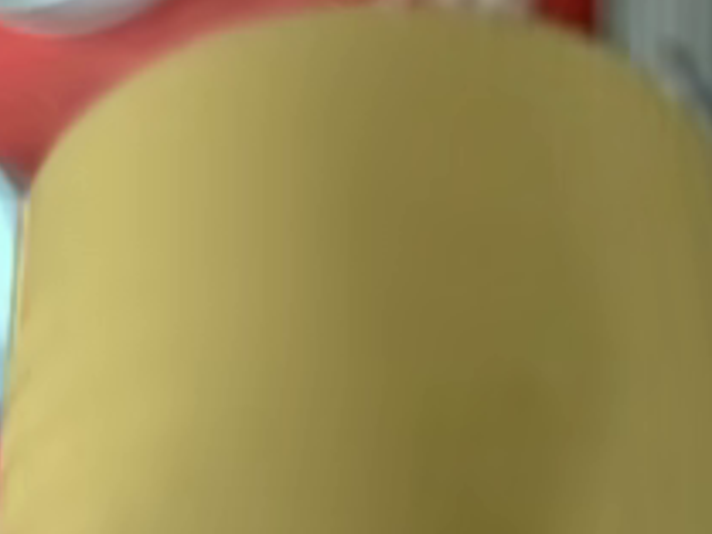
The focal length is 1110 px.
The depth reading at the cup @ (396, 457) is 7.0 cm.
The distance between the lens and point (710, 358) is 8.3 cm.
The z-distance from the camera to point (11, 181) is 43.5 cm.
